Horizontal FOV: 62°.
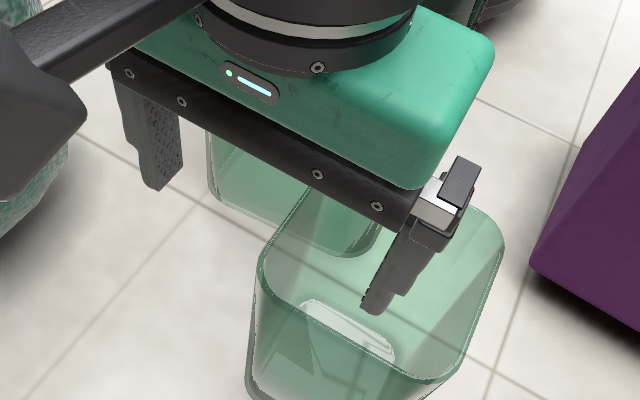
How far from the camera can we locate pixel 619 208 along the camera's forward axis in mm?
364

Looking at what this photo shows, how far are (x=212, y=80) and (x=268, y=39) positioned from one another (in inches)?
1.47

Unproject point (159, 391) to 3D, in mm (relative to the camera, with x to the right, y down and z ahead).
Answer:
(-112, 133, 371)

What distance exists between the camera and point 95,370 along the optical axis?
373 mm

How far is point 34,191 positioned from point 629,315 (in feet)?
1.462

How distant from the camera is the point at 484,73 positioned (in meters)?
0.148

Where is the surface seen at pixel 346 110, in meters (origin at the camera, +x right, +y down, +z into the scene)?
(0.007, -0.023, 0.137)

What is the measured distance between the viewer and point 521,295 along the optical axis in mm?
458

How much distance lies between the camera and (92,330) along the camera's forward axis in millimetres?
388

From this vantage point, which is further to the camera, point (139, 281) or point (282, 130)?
point (139, 281)

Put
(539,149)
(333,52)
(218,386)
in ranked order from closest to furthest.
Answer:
(333,52) < (218,386) < (539,149)

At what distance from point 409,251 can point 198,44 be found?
10.0 cm

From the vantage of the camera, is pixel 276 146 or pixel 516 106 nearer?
pixel 276 146

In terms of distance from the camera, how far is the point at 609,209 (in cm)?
36.9

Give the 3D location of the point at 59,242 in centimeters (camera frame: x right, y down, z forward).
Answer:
(-20.6, 3.4, 42.2)

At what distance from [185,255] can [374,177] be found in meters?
0.310

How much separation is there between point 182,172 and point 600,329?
15.14 inches

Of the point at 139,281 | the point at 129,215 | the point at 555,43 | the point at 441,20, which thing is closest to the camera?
the point at 441,20

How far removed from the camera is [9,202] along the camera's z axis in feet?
1.134

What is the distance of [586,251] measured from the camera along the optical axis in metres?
0.397

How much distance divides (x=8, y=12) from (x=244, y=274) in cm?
24.1

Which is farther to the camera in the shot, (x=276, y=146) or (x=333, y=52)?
(x=276, y=146)

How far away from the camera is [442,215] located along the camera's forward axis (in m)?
0.165
